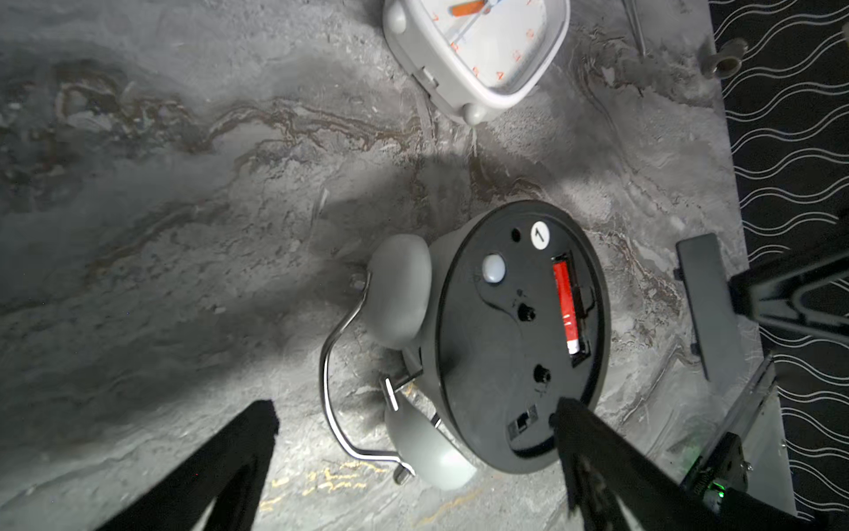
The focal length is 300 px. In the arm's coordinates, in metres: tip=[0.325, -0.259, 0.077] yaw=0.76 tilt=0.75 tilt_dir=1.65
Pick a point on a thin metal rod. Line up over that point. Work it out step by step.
Thin metal rod: at (361, 454)
Going straight down, the gripper lands at: (355, 368)
Offset right in the picture ≈ 0.002 m
Offset up in the picture ≈ -0.037 m
Picture right, in the arm's axes = (cos(yaw), sin(yaw)) = (cos(0.76), sin(0.76)) = (0.725, 0.689)
Picture up, in the arm's axes = (-sin(yaw), cos(yaw)) = (-0.689, 0.725)
Move = offset right × picture right + offset up × picture up = 0.002 × (0.725, 0.689) + (-0.037) × (-0.689, 0.725) = (0.027, -0.025) m
New position = tip + move = (0.325, -0.259) + (0.027, -0.025) = (0.352, -0.284) m
Distance to move = √(0.027² + (-0.025)²) = 0.037 m
Lined up to begin with (within 0.02 m)? 0.037 ≥ 0.02, so no
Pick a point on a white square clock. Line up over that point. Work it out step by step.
White square clock: at (479, 48)
Going straight down, the gripper lands at: (355, 368)
Offset right in the picture ≈ 0.052 m
Offset up in the picture ≈ 0.155 m
Picture right, in the arm's axes = (cos(yaw), sin(yaw)) = (cos(0.76), sin(0.76)) = (0.725, 0.689)
Picture up, in the arm's axes = (-sin(yaw), cos(yaw)) = (-0.689, 0.725)
Move = offset right × picture right + offset up × picture up = 0.052 × (0.725, 0.689) + 0.155 × (-0.689, 0.725) = (-0.069, 0.148) m
New position = tip + move = (0.325, -0.259) + (-0.069, 0.148) = (0.256, -0.111) m
Distance to move = √((-0.069)² + 0.148²) = 0.163 m
Lined up to begin with (within 0.02 m)? 0.163 ≥ 0.02, so no
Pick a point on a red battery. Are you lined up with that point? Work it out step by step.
Red battery: at (561, 270)
Going straight down, the gripper lands at: (355, 368)
Offset right in the picture ≈ 0.091 m
Offset up in the picture ≈ 0.046 m
Picture right, in the arm's axes = (cos(yaw), sin(yaw)) = (cos(0.76), sin(0.76)) = (0.725, 0.689)
Picture up, in the arm's axes = (-sin(yaw), cos(yaw)) = (-0.689, 0.725)
Move = offset right × picture right + offset up × picture up = 0.091 × (0.725, 0.689) + 0.046 × (-0.689, 0.725) = (0.034, 0.096) m
New position = tip + move = (0.325, -0.259) + (0.034, 0.096) = (0.359, -0.163) m
Distance to move = √(0.034² + 0.096²) = 0.102 m
Lined up (within 0.02 m)? 0.102 ≥ 0.02, so no
